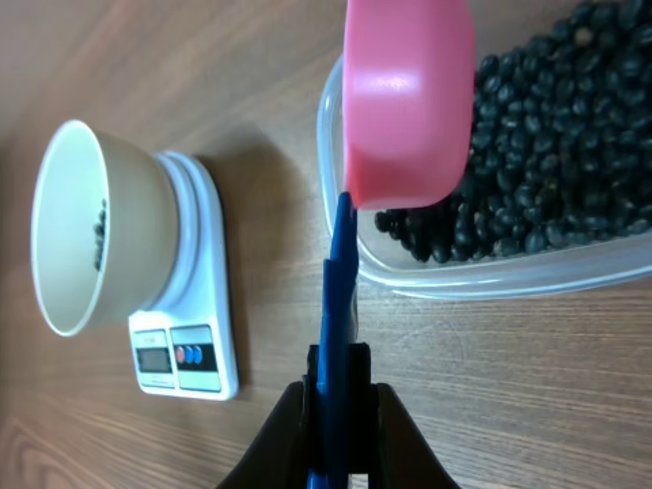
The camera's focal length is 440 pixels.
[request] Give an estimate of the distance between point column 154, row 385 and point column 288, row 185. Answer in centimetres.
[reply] 24.4 centimetres
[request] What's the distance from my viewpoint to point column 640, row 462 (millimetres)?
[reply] 177 millimetres
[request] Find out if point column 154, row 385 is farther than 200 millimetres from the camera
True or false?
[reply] true
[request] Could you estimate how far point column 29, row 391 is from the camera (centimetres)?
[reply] 75.3 centimetres
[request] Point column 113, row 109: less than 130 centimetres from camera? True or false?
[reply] true
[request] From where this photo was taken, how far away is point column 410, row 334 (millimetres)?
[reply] 254 millimetres
